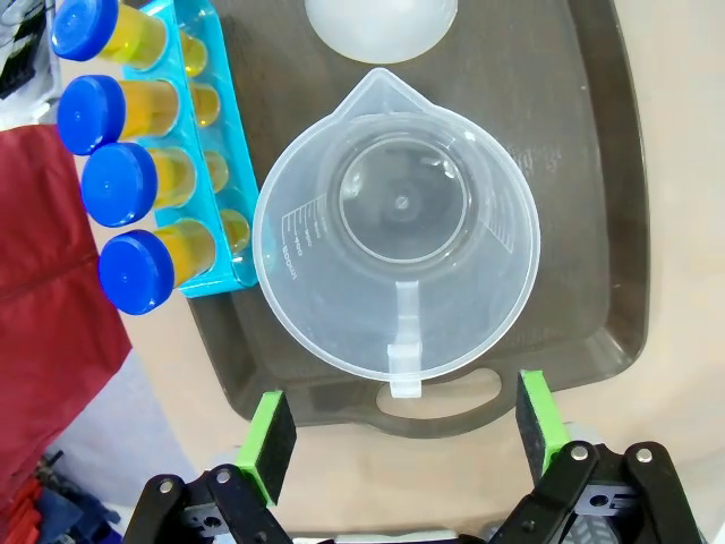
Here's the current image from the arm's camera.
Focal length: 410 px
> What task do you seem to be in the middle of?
Handling lab-style containers and liquids
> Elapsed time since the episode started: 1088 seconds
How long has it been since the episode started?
1088 seconds
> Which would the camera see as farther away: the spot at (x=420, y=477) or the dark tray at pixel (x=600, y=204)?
the spot at (x=420, y=477)
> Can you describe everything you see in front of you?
A clear plastic measuring jug sits on a grey-brown tray, with a whitish round item partly visible beyond it. To the left, a bright blue rack holds four tubes of yellow liquid with blue caps, and there is red fabric at the edge. My two black gripper fingers with green edges reach in from the bottom.
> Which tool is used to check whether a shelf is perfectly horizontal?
A spirit level
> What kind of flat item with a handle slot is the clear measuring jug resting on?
Tray
